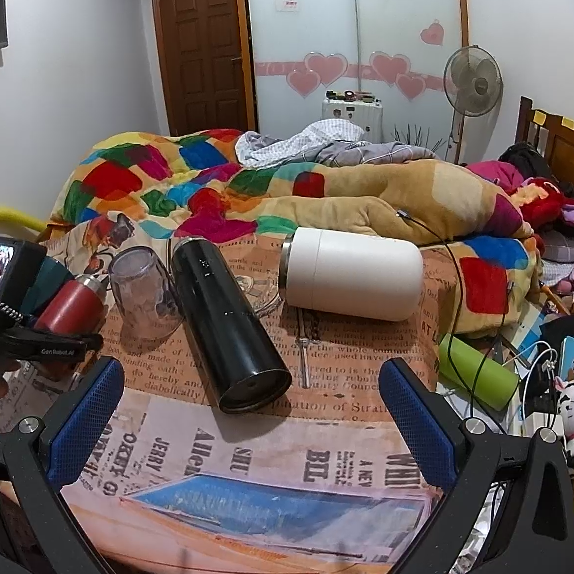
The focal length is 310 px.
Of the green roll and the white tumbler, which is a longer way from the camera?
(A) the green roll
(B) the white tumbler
A

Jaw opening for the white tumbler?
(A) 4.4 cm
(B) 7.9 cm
B

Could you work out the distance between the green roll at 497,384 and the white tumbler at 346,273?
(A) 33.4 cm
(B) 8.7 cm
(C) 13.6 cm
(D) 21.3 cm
A

